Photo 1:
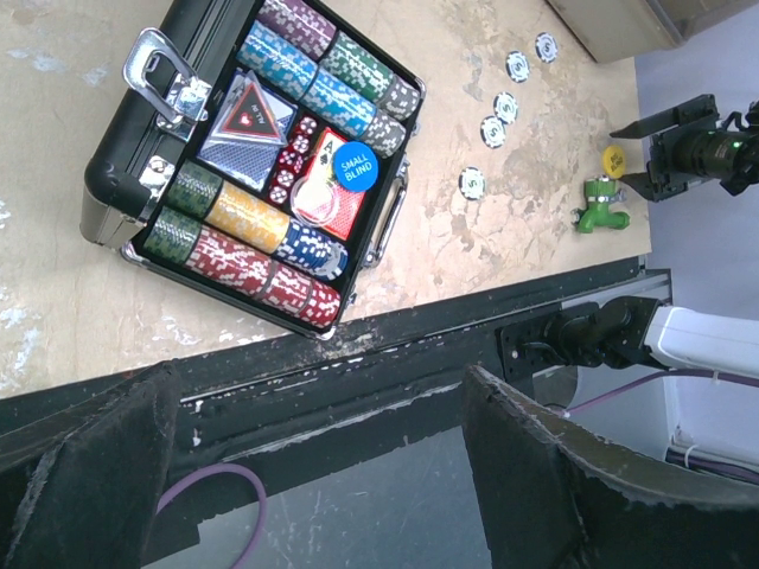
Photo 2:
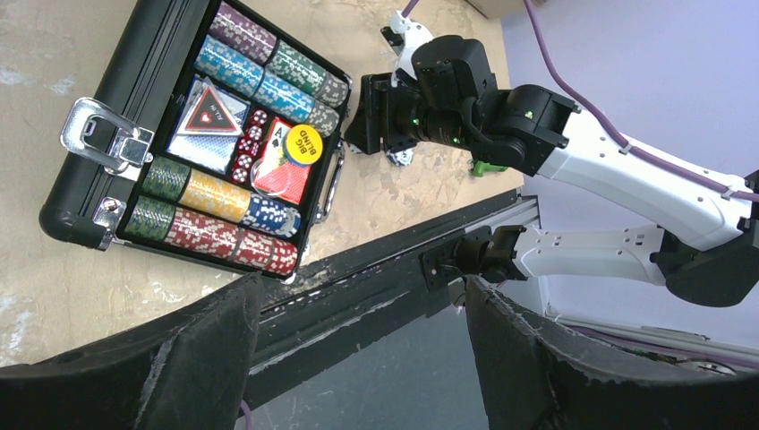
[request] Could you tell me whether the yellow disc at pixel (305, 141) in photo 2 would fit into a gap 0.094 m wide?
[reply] Yes.
